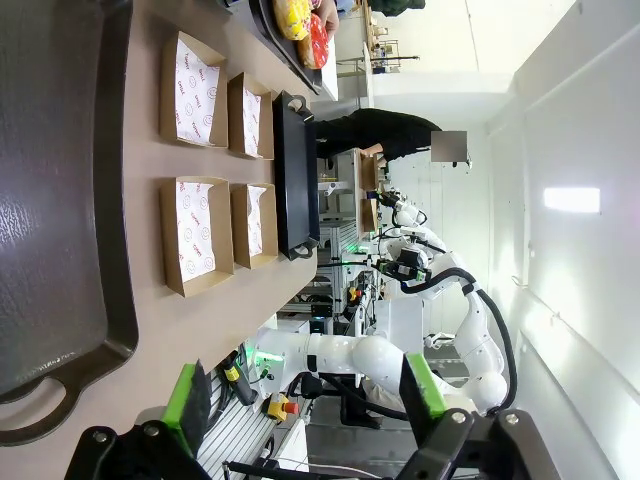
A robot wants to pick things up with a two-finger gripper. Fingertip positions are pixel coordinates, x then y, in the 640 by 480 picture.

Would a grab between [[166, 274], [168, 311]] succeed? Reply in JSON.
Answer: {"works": false, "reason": "finger_hits_object"}

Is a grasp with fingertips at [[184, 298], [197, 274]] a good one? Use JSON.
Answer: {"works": false, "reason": "finger_hits_object"}

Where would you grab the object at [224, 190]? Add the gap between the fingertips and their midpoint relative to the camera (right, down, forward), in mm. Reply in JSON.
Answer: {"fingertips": [[190, 269], [192, 302]], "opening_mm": 45, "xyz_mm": [-165, 53, 469]}

